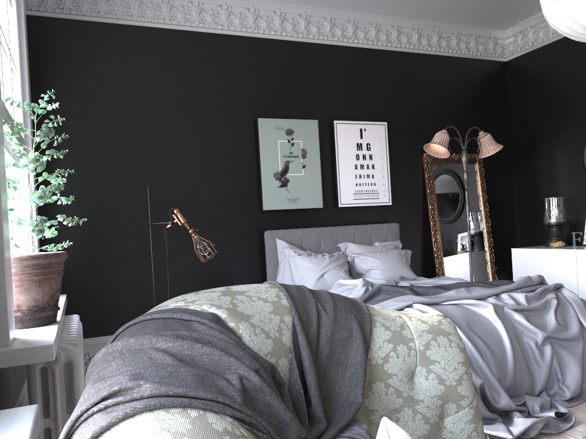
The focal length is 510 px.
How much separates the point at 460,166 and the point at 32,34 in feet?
17.4

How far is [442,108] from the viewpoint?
683 cm

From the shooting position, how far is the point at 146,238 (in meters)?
5.30

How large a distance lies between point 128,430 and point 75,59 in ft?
16.9

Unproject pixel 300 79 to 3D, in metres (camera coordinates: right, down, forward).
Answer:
(0.09, -1.78, 6.03)

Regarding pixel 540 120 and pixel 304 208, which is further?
pixel 540 120

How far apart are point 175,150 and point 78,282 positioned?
168cm

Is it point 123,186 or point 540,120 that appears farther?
point 540,120

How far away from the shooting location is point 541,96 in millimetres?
6769

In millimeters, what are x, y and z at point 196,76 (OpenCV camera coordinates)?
(-1054, -1678, 5548)

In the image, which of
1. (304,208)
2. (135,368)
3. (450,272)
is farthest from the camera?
(450,272)

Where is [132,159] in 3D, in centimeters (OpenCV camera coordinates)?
(-167, -73, 527)

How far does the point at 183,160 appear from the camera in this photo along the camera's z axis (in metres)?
5.47

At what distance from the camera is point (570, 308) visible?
3855mm

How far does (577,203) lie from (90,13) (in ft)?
19.8

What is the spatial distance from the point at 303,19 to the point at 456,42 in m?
2.27

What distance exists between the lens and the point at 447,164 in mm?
6798

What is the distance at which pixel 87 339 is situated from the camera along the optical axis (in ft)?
16.6

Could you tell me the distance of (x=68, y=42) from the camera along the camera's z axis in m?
5.05

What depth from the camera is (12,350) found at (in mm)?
1910

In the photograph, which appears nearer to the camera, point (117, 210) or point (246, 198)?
point (117, 210)

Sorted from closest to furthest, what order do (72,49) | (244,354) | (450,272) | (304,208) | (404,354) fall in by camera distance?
1. (244,354)
2. (404,354)
3. (72,49)
4. (304,208)
5. (450,272)

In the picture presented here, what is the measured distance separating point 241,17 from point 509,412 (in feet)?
15.6
